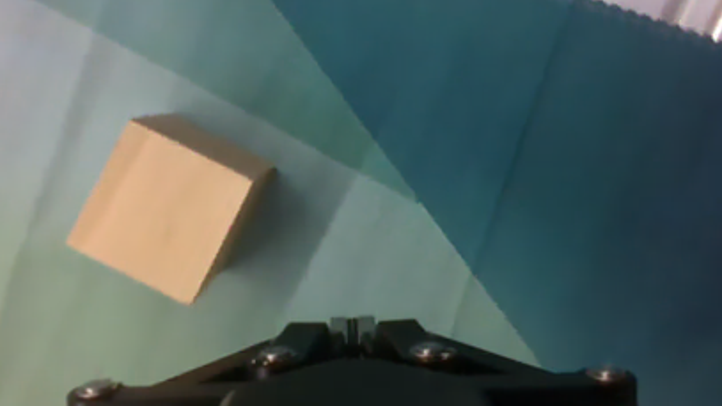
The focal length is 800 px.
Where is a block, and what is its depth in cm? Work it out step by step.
Location: (171, 204)
Edge pixels: (103, 169), (235, 238)
Apparent size = sqrt((235 - 103)^2 + (238 - 169)^2) = 149 px
Physical size ≈ 6.3 cm
Distance from the camera = focal length * physical size / apparent size = 800 * 6.3 / 149 = 33.8 cm
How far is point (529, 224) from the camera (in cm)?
39.3
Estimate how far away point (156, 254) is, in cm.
34.1
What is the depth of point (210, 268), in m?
0.346
